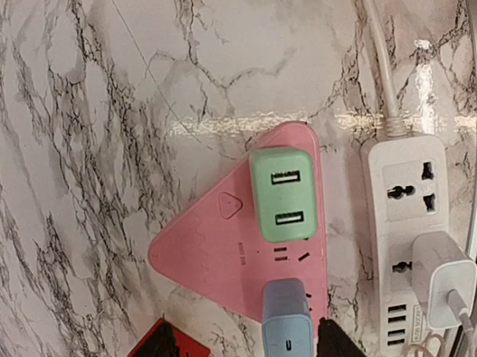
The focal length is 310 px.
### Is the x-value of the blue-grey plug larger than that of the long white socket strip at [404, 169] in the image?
no

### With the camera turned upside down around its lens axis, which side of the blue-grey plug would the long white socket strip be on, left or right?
left

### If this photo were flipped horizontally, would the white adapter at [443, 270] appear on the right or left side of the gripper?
left

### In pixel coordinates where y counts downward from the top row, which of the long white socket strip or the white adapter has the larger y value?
the white adapter

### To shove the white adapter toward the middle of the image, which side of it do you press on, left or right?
right

